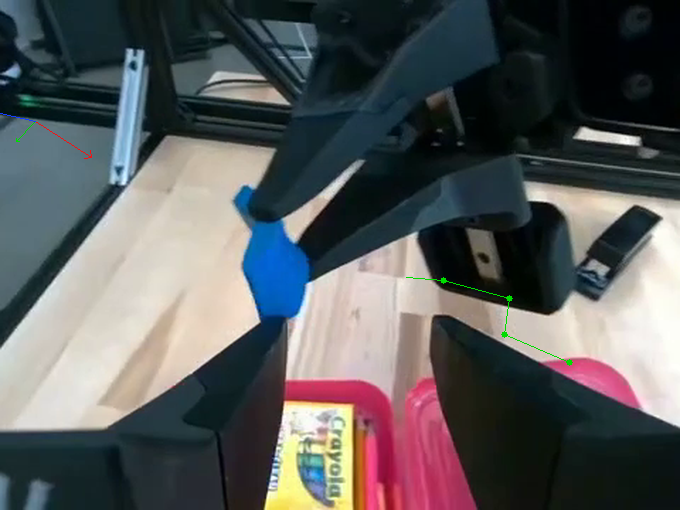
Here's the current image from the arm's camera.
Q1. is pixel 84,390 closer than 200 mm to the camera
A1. nope

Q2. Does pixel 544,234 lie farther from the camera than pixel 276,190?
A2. yep

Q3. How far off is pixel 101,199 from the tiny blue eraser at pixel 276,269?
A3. approximately 444 mm

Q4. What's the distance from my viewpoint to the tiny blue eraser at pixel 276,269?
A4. approximately 114 mm

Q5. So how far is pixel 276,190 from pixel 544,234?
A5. approximately 111 mm

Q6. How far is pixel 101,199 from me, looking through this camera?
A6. approximately 481 mm

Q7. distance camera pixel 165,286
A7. approximately 404 mm

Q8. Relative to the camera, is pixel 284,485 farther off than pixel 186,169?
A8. nope

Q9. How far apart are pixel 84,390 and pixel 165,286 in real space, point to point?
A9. approximately 107 mm

